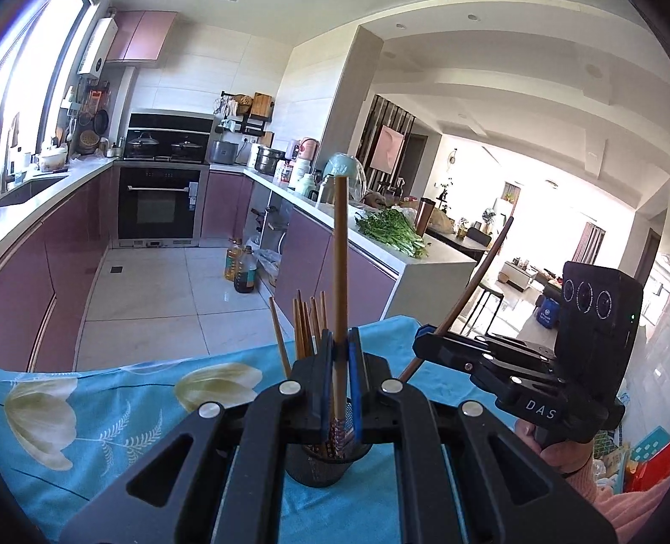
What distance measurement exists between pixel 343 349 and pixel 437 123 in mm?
4886

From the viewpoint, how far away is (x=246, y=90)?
83.45 inches

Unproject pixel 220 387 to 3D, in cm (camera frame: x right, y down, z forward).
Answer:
(-15.8, 16.0, 31.1)

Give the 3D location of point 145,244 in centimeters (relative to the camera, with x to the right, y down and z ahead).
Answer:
(-168.4, -24.1, 186.7)

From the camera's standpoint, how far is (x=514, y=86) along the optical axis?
1.33 meters

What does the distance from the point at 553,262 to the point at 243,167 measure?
5.57 metres

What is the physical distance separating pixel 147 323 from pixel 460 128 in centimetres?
500.2

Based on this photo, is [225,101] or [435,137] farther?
[435,137]

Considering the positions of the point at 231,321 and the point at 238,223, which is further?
the point at 238,223

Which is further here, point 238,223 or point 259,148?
point 238,223

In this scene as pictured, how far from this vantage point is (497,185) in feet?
16.05

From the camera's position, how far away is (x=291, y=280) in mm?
1468

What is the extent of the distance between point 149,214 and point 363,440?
2.40 meters

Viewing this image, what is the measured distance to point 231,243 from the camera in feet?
7.78

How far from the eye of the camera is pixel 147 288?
1476 millimetres

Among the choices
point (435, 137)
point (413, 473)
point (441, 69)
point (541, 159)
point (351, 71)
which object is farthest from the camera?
point (435, 137)

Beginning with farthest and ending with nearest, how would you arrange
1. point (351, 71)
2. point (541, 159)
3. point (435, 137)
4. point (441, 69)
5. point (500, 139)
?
point (435, 137)
point (500, 139)
point (541, 159)
point (441, 69)
point (351, 71)

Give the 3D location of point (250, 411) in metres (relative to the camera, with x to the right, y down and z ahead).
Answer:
(-0.025, 0.041, 0.066)

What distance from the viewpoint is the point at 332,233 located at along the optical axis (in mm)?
1122

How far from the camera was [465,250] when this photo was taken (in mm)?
2024

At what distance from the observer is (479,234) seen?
8.269ft

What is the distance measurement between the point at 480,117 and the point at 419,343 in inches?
158.11

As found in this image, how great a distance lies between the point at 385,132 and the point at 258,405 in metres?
3.87
